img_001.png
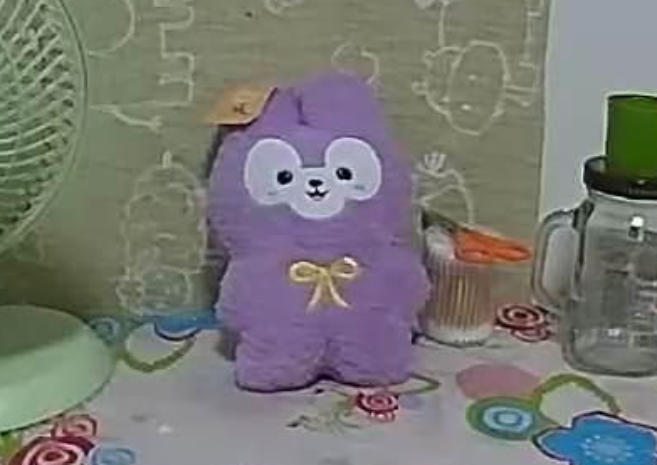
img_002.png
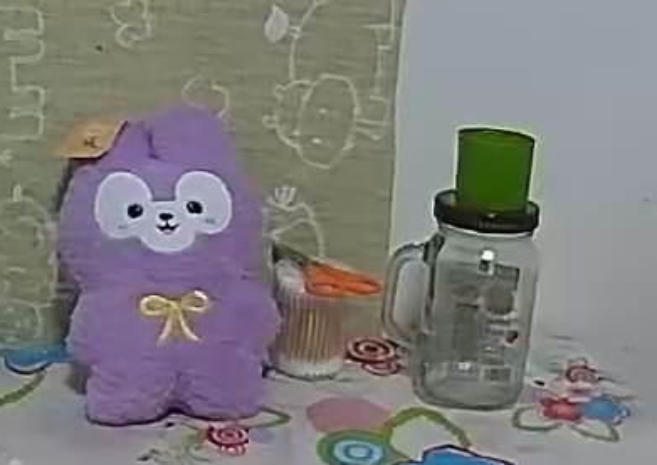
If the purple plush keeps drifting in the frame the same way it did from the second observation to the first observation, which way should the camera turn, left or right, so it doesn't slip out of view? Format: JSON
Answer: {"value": "right"}
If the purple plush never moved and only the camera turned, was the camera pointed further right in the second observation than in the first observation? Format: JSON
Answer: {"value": "yes"}
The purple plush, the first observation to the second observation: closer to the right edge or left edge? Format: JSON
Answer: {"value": "left edge"}
